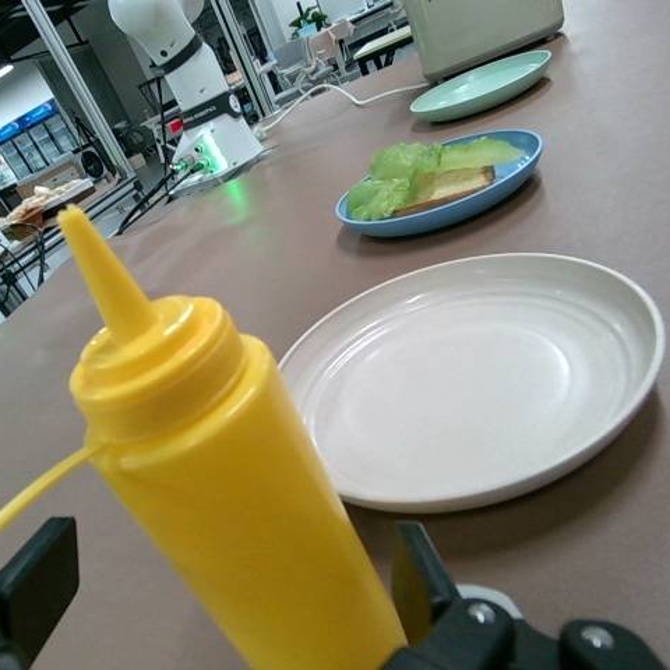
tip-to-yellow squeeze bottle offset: left by 5 mm, then up by 48 mm, then back by 55 mm
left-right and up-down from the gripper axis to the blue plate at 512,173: right by 207 mm, then up by 160 mm
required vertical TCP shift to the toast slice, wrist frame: up by 159 mm
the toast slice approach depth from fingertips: 345 mm
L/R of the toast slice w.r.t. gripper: right
